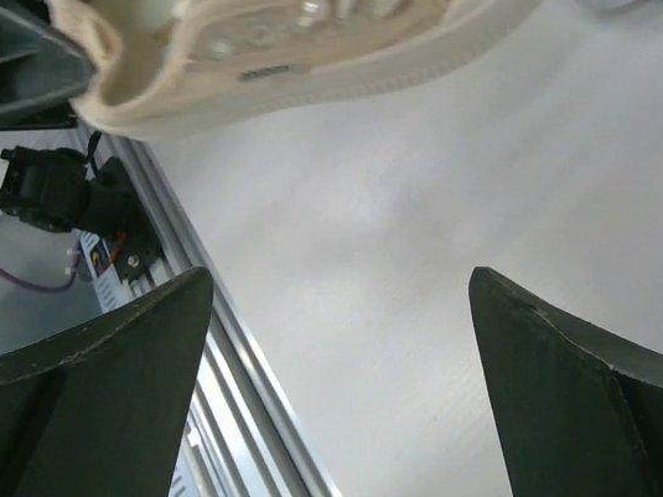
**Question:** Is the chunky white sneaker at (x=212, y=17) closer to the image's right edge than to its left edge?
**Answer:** No.

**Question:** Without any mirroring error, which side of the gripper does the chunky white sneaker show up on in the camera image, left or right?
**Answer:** Left.

